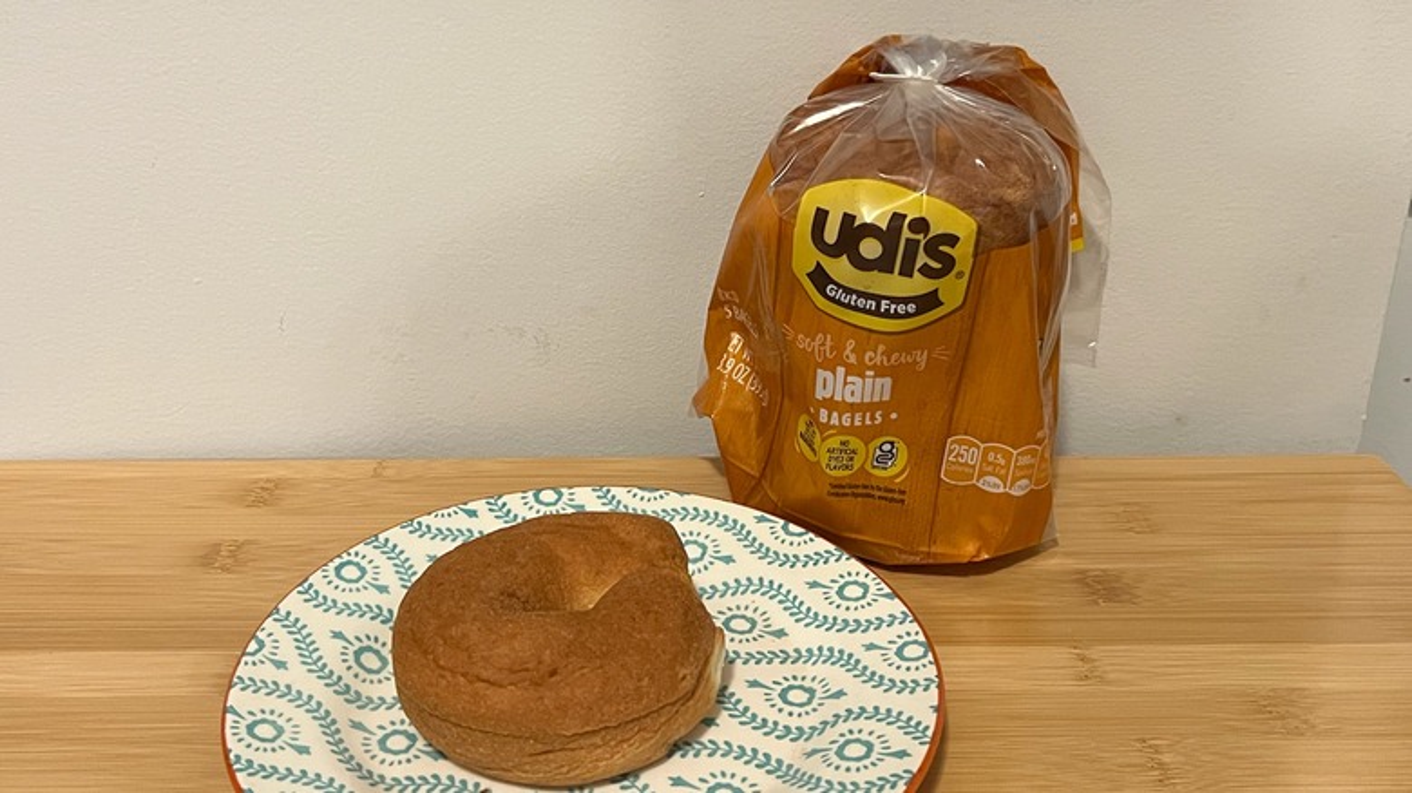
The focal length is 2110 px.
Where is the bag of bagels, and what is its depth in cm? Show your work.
Position in the image: (907, 305)
Edges: (857, 554), (962, 44)
Span in pixels = √((962 - 857)² + (554 - 44)²) = 521 px
True span ≈ 17.5 cm
Distance from the camera = focal length × true span / span in pixels = 2110 × 17.5 / 521 = 70.9 cm
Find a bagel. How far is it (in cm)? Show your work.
Position in the image: (556, 650)
Edges: (397, 672), (719, 629)
Span in pixels = √((719 - 397)² + (672 - 629)²) = 325 px
True span ≈ 9.8 cm
Distance from the camera = focal length × true span / span in pixels = 2110 × 9.8 / 325 = 63.6 cm
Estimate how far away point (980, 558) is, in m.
0.733
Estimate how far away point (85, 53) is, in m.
0.744
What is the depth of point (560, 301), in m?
0.797
